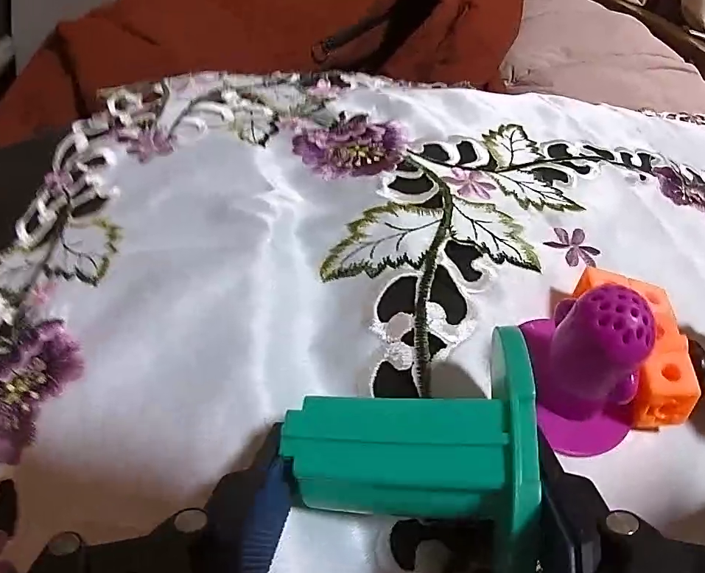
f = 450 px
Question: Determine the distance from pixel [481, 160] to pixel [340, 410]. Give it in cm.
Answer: ~18.3 centimeters

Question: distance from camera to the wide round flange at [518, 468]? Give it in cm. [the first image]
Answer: I'd estimate 8.5 centimeters.

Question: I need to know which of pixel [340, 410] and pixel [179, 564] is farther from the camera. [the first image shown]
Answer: Pixel [340, 410], by depth.

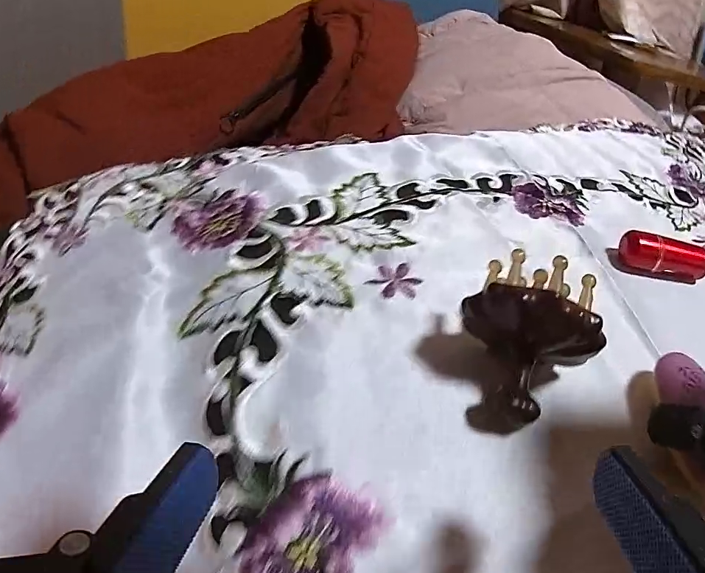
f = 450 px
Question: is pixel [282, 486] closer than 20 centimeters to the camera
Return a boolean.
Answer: true

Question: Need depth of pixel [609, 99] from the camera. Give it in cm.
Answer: About 52.3 centimeters.

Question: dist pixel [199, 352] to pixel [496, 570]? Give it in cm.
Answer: It comes to 16.1 centimeters.

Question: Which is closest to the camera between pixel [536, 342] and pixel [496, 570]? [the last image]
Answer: Pixel [496, 570] is nearer.

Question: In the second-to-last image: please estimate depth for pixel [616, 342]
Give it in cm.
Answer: About 11.2 centimeters from the camera.

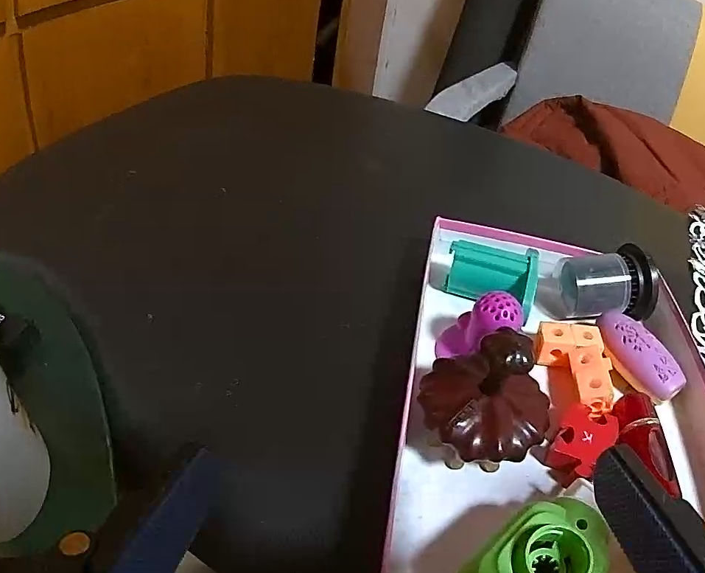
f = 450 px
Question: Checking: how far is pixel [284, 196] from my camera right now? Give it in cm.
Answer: Close to 38.2 centimeters.

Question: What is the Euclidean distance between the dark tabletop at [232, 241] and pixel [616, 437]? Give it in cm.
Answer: About 28.4 centimeters apart.

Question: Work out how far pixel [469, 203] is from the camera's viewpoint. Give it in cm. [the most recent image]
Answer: Approximately 39.5 centimeters.

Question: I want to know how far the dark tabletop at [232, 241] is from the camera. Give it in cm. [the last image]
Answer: Depth: 32.8 centimeters.

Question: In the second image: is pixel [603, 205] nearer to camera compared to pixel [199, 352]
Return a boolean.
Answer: false

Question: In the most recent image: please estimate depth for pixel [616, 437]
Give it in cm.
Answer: It's about 19.6 centimeters away.

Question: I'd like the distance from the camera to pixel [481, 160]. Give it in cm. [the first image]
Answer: It's 24.0 centimeters away.

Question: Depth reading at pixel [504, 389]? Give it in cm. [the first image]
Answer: About 10.3 centimeters from the camera.

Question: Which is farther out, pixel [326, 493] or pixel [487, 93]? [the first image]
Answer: Pixel [487, 93] lies farther out.

